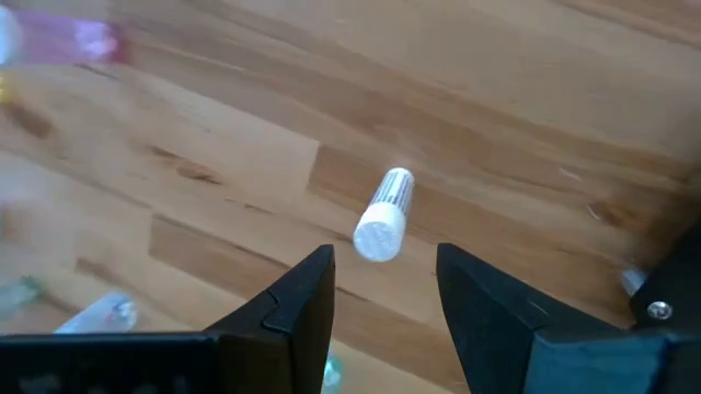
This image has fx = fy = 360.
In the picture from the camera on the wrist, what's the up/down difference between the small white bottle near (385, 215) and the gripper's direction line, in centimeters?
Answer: 0.4 up
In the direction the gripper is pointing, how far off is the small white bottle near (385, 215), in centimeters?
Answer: 2.4
